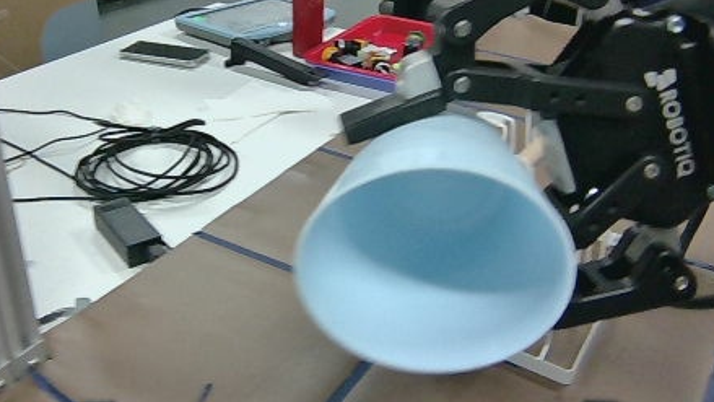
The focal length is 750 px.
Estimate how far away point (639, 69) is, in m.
0.274
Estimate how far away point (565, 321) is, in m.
0.297
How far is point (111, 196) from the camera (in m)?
0.978
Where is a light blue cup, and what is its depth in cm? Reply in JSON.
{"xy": [435, 264], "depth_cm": 29.3}
